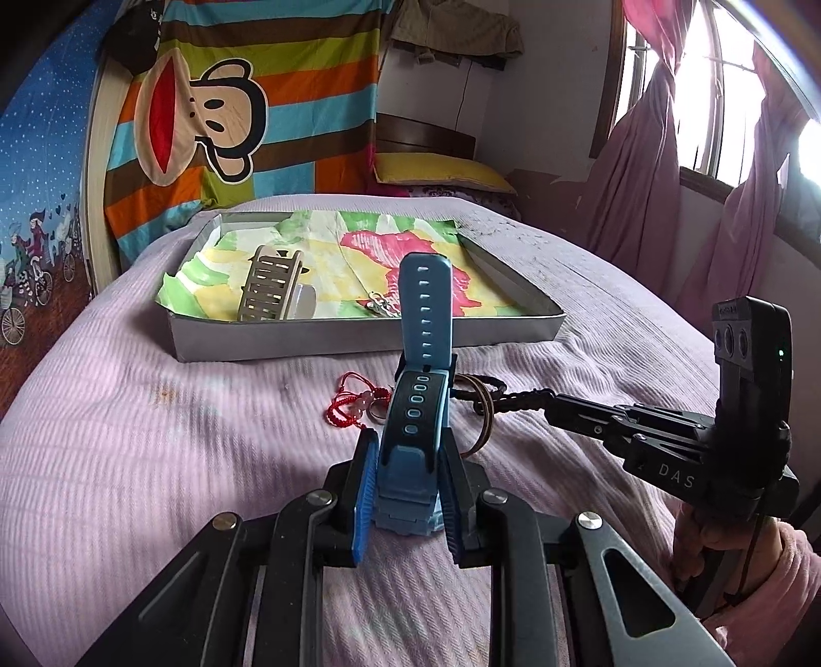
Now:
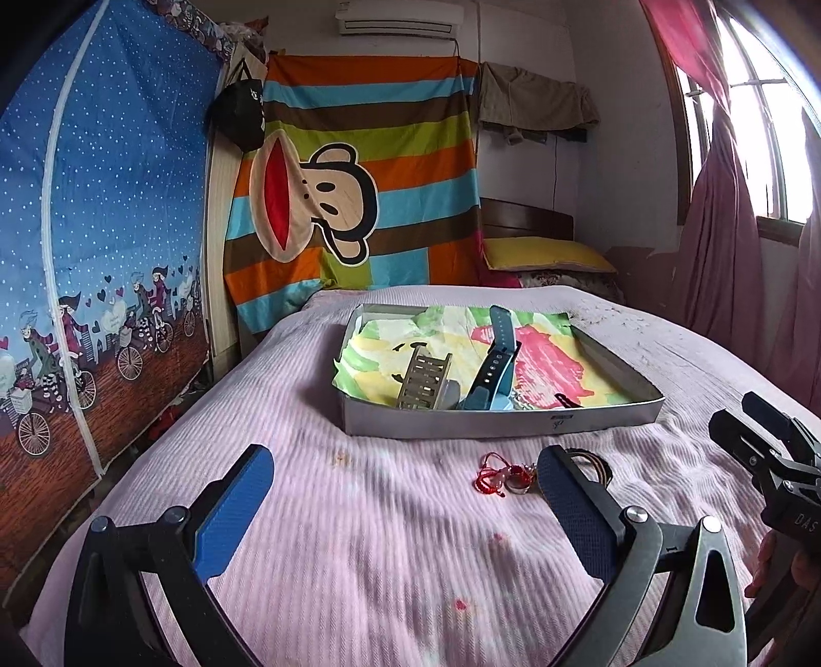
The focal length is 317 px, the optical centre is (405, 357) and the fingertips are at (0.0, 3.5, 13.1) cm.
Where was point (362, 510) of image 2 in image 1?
[184, 460]
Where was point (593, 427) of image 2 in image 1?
[479, 341]
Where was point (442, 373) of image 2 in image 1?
[288, 274]
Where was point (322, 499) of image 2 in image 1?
[139, 451]
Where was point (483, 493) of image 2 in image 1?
[337, 427]
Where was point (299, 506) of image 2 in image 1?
[113, 463]
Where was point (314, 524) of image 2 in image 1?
[127, 485]
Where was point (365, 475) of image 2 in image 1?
[190, 413]
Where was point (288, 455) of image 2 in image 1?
[111, 399]
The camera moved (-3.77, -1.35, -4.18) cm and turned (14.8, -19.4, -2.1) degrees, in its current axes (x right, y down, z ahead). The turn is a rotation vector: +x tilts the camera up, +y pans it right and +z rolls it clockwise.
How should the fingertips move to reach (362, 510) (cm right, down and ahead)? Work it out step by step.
Same point in image 1: (184, 460)
Lens distortion: too large to triangulate
Depth: about 16.7 cm
Right of the camera: about -2.5 cm
Down from the camera: about 8.8 cm
Offset = (right, down, depth) - fingertips = (-2.5, 8.8, 16.7) - (0.0, 3.5, 13.1) = (-2.5, 5.3, 3.6) cm
If I closed now, would that point be between the fingertips? no
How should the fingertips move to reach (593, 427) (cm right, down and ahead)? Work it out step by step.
Same point in image 1: (479, 341)
Lens distortion: too large to triangulate
Depth: about 26.0 cm
Right of the camera: about 18.0 cm
Down from the camera: about 6.6 cm
Offset = (right, down, depth) - fingertips = (18.0, 6.6, 26.0) - (0.0, 3.5, 13.1) = (18.0, 3.1, 12.9) cm
If I closed now, would that point be between the fingertips? no
